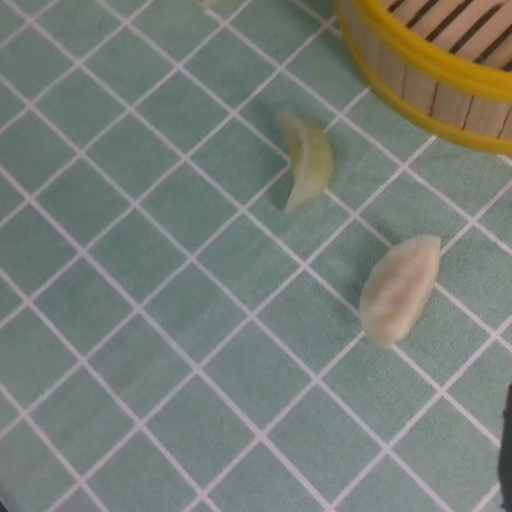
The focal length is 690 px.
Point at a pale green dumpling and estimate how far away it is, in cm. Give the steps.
Position in the image: (311, 155)
Endpoints: (290, 160), (332, 157)
Size in pixels = √((332 - 290)² + (160 - 157)²) = 42 px
Actual size ≈ 2.3 cm
Distance = focal length × actual size / size in pixels = 690 × 2.3 / 42 = 37.8 cm
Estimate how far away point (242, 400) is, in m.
0.350
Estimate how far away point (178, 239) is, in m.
0.381
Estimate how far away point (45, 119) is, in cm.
41.5
